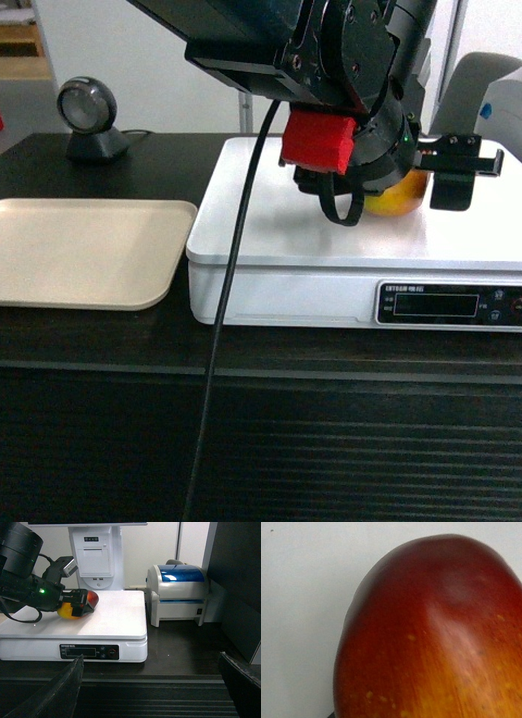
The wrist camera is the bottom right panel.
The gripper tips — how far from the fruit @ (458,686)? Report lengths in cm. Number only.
4

